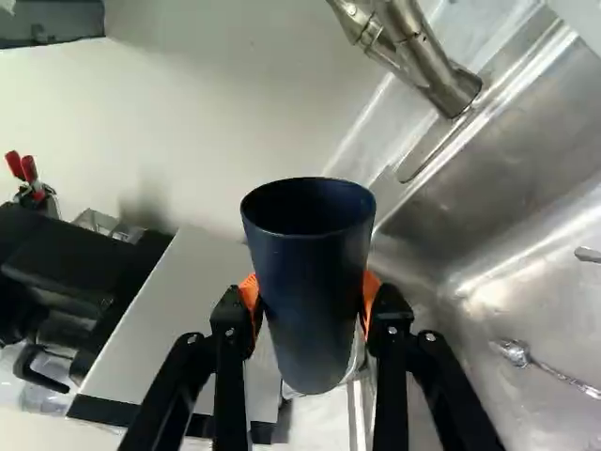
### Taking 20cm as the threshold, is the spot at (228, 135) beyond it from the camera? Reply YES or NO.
YES

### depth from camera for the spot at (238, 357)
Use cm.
approximately 11.0cm

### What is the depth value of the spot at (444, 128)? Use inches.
approximately 12.2in

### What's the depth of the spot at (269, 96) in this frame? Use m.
approximately 0.400m

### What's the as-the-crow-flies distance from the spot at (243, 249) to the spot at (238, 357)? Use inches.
approximately 18.6in

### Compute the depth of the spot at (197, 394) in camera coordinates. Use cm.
approximately 11.8cm

